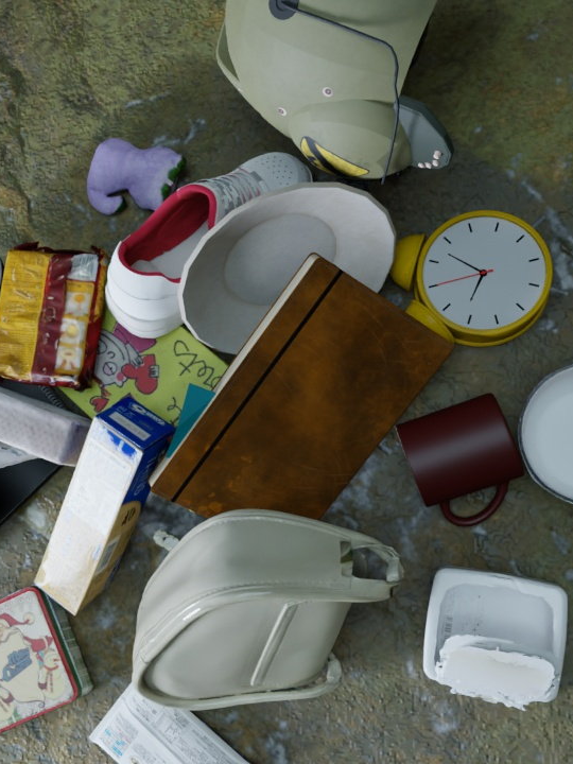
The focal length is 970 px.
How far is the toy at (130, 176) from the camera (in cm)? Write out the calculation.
Endpoints: (87, 176), (178, 176)
Real size: about 9.0 cm
Size in the image = 178 - 87 = 91 px
Depth = focal length * real size / size in the image = 970 * 9.0 / 91 = 95.9 cm
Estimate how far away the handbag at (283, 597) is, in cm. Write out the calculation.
Endpoints: (141, 595), (390, 595)
Real size: about 20.2 cm
Size in the image = 390 - 141 = 249 px
Depth = focal length * real size / size in the image = 970 * 20.2 / 249 = 78.7 cm
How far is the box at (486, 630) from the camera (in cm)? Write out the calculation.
Endpoints: (424, 638), (565, 638)
Real size: about 11.0 cm
Size in the image = 565 - 424 = 141 px
Depth = focal length * real size / size in the image = 970 * 11.0 / 141 = 75.7 cm
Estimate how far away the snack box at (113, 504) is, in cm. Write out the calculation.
Endpoints: (142, 405), (59, 605)
Real size: about 19.1 cm
Size in the image = sqrt((142 - 59)^2 + (605 - 405)^2) = 217 px
Depth = focal length * real size / size in the image = 970 * 19.1 / 217 = 85.4 cm
